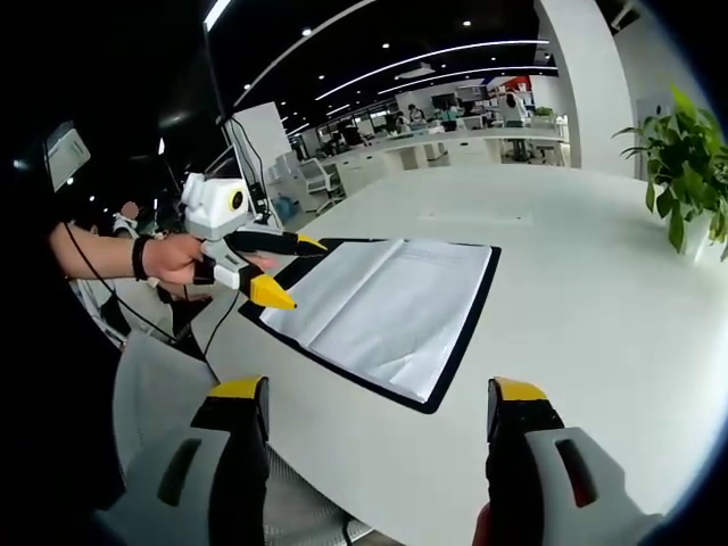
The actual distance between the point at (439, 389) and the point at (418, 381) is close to 2.5 cm.
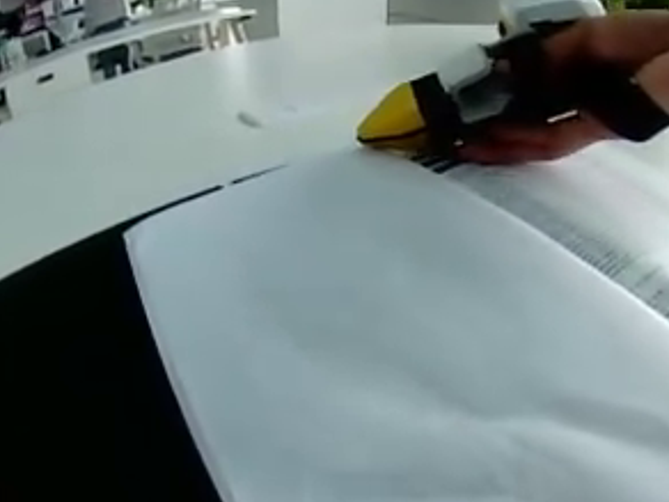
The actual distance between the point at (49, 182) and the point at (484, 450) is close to 44.0 cm.
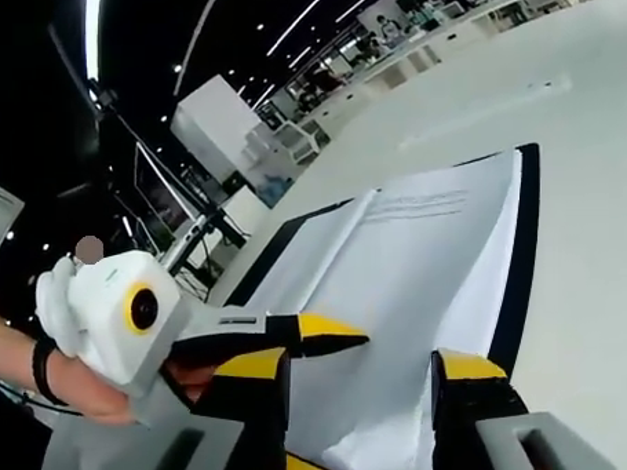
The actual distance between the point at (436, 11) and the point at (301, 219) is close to 319.7 cm.
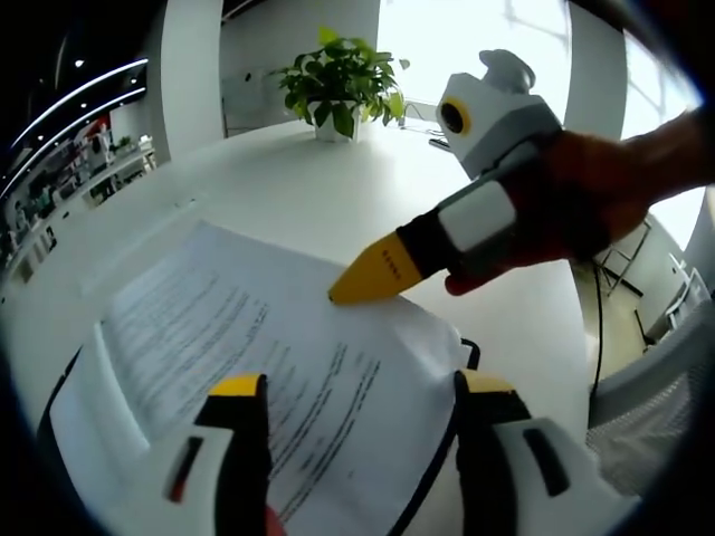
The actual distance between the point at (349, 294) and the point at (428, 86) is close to 233.9 cm.
